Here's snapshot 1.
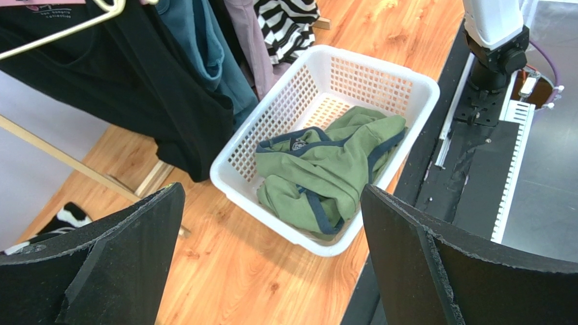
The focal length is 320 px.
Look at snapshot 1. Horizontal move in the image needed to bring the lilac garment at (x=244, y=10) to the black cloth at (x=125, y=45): left.
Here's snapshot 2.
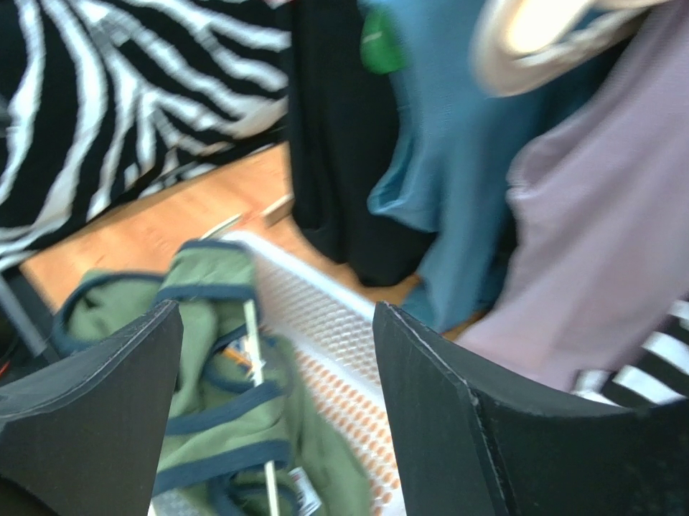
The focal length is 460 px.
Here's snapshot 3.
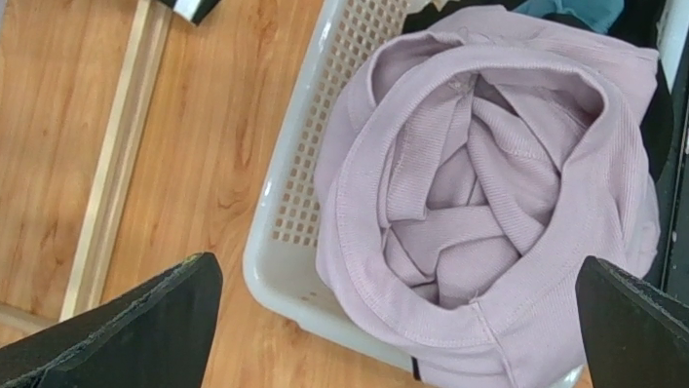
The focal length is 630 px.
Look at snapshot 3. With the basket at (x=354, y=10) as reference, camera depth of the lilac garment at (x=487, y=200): closer.
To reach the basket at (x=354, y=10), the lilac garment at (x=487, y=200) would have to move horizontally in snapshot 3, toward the left.
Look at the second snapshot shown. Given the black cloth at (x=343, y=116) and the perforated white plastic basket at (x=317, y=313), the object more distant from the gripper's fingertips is the perforated white plastic basket.
